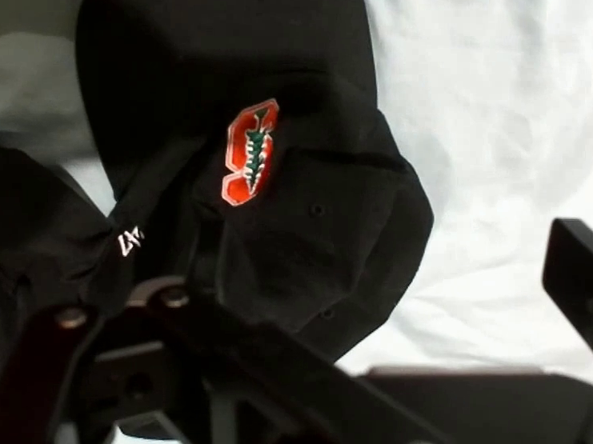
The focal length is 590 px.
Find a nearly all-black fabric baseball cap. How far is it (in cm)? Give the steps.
Pixel: (247, 148)
Edge pixels: (98, 150), (388, 127)
Span in the image = √((388 − 98)² + (150 − 127)²) = 291 px
Real span ≈ 15.7 cm
Distance from the camera = focal length × real span ÷ span in the image = 590 × 15.7 ÷ 291 = 31.8 cm
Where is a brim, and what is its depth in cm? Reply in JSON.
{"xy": [222, 4], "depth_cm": 28.0}
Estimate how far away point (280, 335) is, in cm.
9.7
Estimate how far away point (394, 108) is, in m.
0.34
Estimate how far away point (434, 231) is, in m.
0.39
